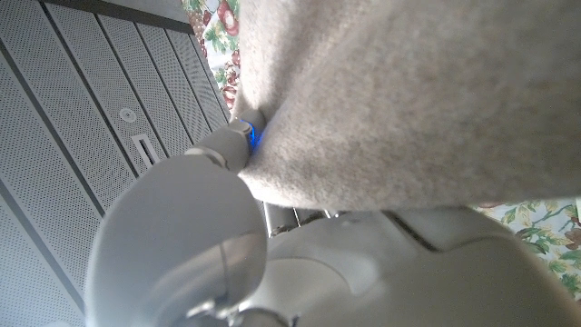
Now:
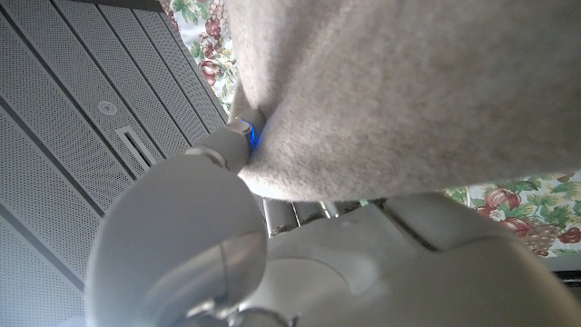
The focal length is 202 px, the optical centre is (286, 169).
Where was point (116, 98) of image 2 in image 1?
[137, 107]
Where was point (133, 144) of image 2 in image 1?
[146, 151]
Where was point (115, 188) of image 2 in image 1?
[122, 190]
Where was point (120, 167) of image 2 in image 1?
[130, 173]
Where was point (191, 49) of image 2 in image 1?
[215, 74]
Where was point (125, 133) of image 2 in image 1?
[140, 141]
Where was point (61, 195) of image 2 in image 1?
[69, 194]
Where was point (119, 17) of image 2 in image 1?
[153, 36]
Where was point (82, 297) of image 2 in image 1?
[69, 301]
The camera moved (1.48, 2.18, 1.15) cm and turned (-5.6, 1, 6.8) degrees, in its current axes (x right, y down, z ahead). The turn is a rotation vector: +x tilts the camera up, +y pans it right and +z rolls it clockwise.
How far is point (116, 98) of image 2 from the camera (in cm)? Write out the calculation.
Same point in image 1: (137, 107)
Lens distortion: small
Corrected for the turn = (137, 107) rotated by (5.6, -1, -6.8) degrees = (119, 103)
Parallax in y = 103 - 98 = 5 px, too small to triangulate
Estimated depth ~ 111.2 cm
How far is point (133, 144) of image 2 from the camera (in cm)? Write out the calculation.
Same point in image 1: (146, 151)
Lens distortion: small
Corrected for the turn = (146, 151) rotated by (5.6, -1, -6.8) degrees = (137, 148)
Parallax in x = 137 - 133 = 4 px, too small to triangulate
Estimated depth ~ 112.8 cm
